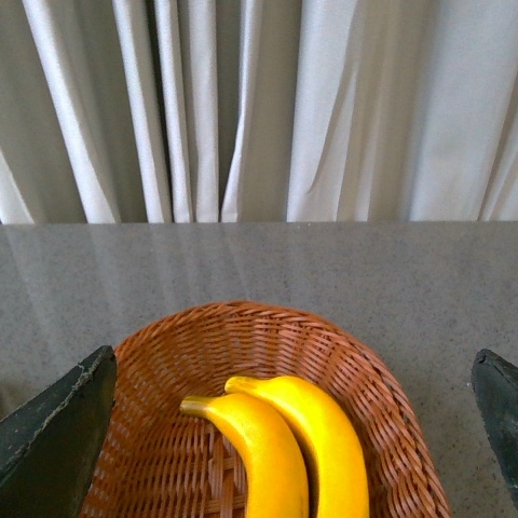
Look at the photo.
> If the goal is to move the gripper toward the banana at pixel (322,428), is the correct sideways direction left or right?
right
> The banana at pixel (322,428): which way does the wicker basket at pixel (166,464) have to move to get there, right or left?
right
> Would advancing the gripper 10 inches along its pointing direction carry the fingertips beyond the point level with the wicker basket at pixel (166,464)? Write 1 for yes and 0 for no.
1
